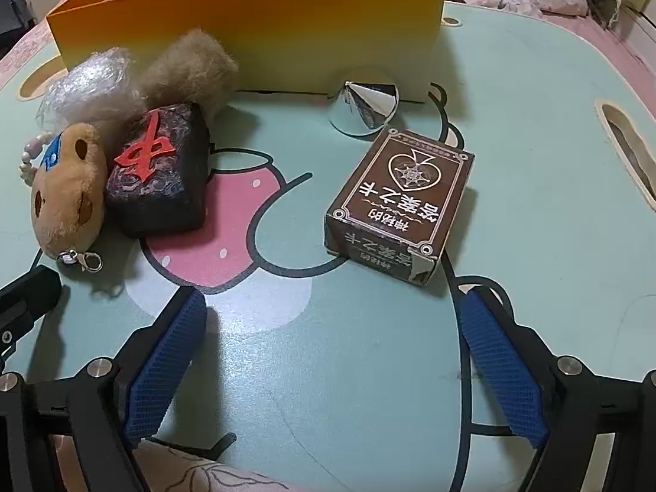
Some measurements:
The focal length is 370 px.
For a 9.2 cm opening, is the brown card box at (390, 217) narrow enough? Yep
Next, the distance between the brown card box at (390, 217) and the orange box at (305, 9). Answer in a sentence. The Euclidean distance from the brown card box at (390, 217) to the orange box at (305, 9) measures 10.4 cm.
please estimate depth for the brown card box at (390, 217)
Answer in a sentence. The brown card box at (390, 217) has a depth from the camera of 11.8 cm.
